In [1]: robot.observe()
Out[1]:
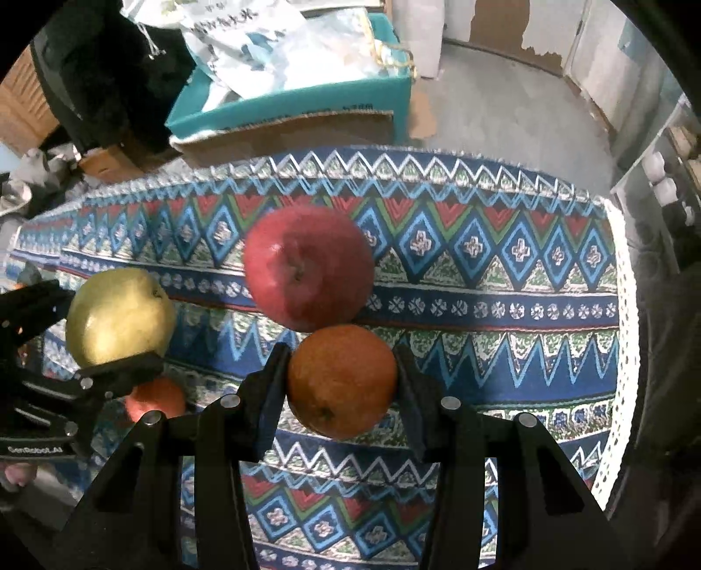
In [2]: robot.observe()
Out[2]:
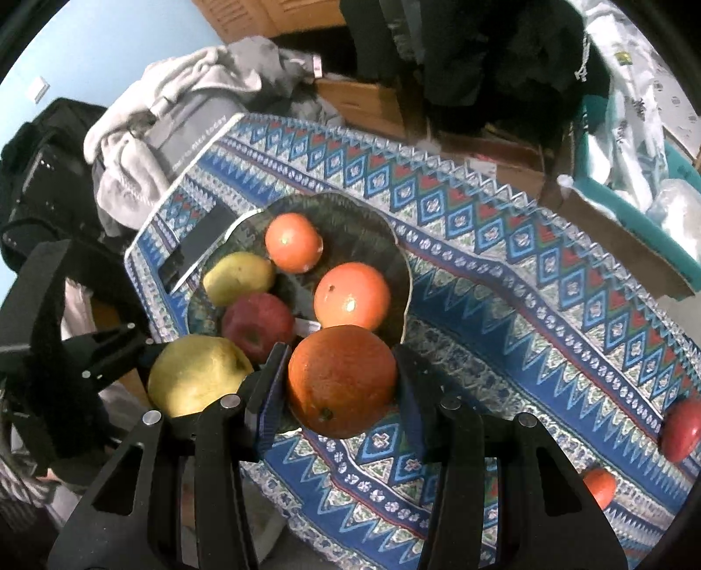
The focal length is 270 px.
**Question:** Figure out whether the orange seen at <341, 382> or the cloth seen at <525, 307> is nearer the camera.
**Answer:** The orange is closest.

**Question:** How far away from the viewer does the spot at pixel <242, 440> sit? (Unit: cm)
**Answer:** Roughly 6.4 cm.

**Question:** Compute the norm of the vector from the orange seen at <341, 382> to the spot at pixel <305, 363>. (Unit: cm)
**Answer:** The distance is about 1.5 cm.

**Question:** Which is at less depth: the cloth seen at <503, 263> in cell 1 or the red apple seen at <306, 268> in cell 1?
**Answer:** The red apple, it seems.

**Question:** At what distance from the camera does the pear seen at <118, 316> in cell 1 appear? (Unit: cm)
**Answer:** Around 10.3 cm.

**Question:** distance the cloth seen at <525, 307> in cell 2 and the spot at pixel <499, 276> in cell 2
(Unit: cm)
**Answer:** Estimated: 3.6 cm.

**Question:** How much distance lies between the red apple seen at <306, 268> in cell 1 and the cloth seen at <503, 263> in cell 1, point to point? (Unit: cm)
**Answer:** It's about 13.2 cm.

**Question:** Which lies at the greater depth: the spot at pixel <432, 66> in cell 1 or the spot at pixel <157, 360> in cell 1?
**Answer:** The spot at pixel <432, 66> in cell 1, by depth.

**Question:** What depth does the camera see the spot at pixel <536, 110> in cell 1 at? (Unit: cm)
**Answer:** Close to 66.6 cm.

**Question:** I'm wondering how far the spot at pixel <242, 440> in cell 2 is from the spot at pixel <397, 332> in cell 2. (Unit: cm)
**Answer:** They're about 14.9 cm apart.

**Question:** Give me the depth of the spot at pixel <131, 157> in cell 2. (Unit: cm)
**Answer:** Depth: 36.6 cm.

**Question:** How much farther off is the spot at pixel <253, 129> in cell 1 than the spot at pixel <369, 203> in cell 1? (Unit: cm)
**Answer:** 14.0 cm more distance.

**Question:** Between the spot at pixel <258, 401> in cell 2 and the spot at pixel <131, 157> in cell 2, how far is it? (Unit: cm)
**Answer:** I get 55.2 cm.

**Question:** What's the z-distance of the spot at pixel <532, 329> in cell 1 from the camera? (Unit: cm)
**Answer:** Its depth is about 14.6 cm.

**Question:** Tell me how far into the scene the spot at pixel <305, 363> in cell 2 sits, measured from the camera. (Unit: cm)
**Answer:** It's 9.2 cm away.

